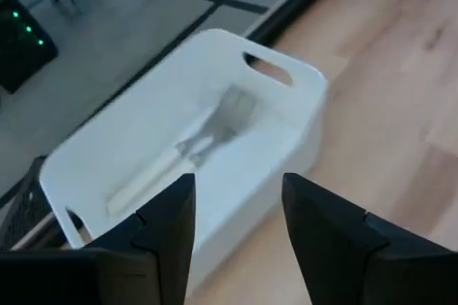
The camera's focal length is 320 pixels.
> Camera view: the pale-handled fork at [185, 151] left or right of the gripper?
left
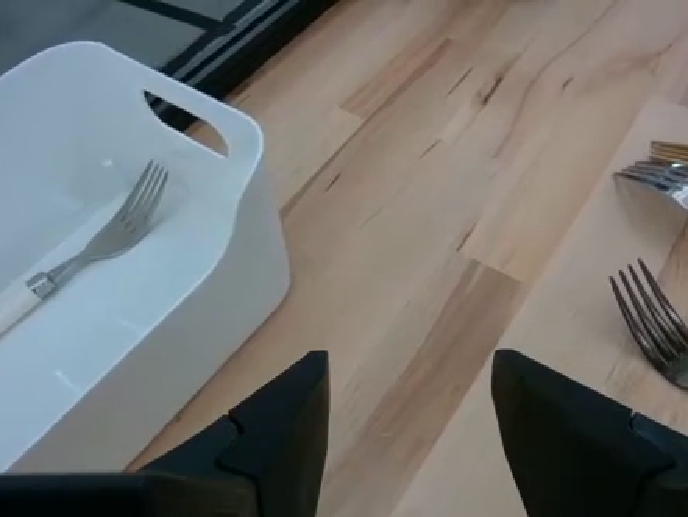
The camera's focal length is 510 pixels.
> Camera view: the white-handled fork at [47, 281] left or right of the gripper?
left
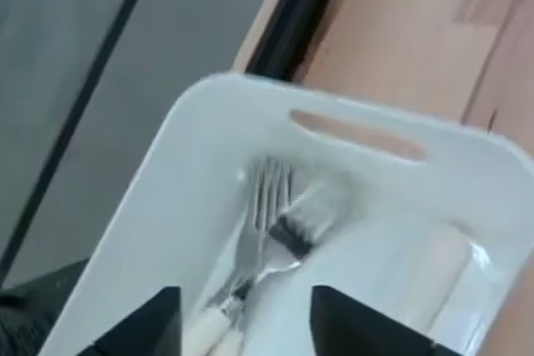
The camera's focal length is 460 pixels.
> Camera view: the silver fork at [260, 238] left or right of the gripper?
right
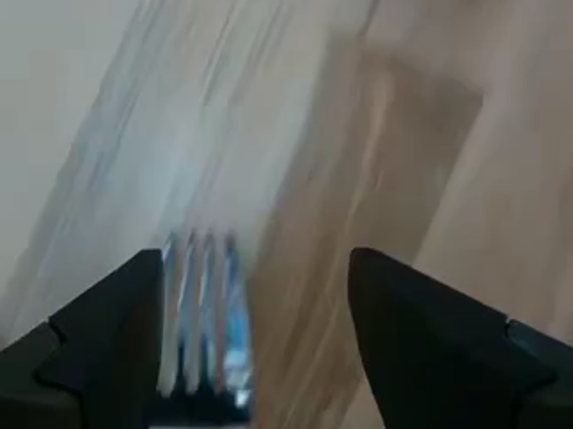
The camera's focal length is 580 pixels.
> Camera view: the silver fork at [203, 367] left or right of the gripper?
left
